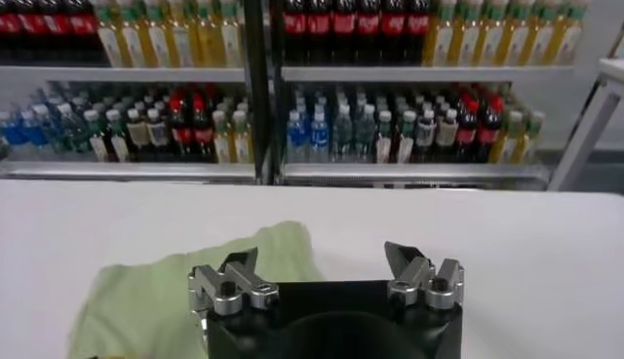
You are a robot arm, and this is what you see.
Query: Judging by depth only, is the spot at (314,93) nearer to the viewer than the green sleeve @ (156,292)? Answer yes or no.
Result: No.
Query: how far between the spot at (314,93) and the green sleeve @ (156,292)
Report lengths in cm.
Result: approx 107.0 cm
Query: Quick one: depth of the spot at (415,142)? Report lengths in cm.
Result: I'd say 109.3 cm.
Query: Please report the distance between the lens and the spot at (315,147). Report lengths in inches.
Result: Around 43.6 in.
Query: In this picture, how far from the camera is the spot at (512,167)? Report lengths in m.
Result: Roughly 1.111 m.
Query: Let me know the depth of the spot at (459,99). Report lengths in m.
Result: The camera is 1.108 m from the spot at (459,99).
